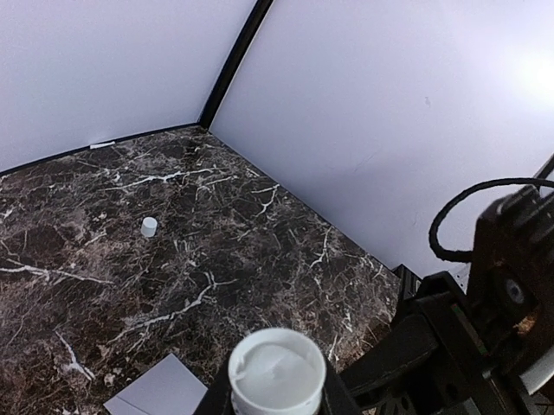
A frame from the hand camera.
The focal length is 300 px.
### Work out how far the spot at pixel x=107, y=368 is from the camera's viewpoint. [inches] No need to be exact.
Roughly 10 inches.

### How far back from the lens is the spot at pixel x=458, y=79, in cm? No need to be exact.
55 centimeters or so.

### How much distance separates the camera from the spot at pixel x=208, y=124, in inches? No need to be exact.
About 35 inches from the camera.

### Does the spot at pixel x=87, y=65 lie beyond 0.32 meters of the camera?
yes

